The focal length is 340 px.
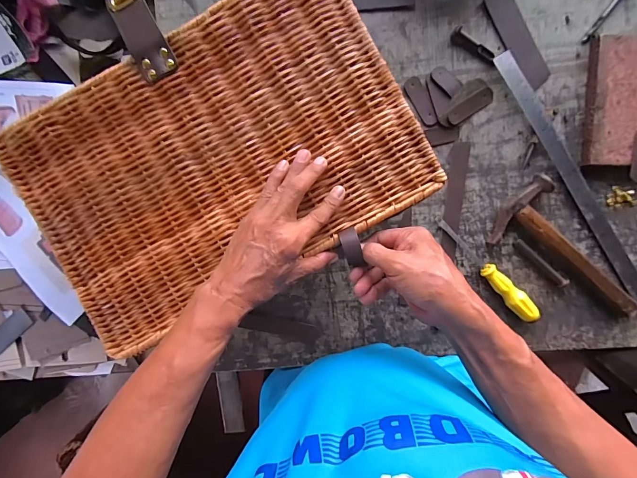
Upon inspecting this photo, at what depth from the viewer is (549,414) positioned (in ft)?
0.961

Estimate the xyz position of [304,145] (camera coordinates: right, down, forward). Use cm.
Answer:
(-1.6, -10.1, 35.6)

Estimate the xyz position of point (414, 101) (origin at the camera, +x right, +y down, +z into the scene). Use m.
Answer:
(0.146, -0.214, 0.524)

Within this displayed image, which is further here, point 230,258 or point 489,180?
point 489,180

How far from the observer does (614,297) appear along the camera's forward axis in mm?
547

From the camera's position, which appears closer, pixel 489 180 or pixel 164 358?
pixel 164 358

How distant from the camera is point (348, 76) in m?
0.349

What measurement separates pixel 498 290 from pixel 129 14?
1.987ft

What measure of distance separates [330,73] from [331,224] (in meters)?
0.160

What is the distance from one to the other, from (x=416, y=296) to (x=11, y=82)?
0.718 m

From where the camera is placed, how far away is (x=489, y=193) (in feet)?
1.780

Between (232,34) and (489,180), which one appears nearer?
(232,34)

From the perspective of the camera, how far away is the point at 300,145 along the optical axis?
1.170 ft

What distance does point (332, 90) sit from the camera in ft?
1.153

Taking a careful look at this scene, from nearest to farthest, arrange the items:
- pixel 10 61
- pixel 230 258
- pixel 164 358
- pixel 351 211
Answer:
pixel 164 358 → pixel 230 258 → pixel 351 211 → pixel 10 61

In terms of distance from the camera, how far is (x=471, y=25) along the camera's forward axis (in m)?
0.517

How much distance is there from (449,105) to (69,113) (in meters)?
0.508

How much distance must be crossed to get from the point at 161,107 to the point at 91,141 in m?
0.088

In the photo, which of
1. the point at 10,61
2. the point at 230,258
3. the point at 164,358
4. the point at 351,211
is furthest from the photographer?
the point at 10,61

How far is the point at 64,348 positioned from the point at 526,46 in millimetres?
908

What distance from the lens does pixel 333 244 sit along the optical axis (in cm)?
36.6

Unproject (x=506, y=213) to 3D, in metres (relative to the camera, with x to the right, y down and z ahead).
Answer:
(0.276, -0.040, 0.524)

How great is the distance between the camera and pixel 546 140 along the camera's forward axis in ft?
1.722
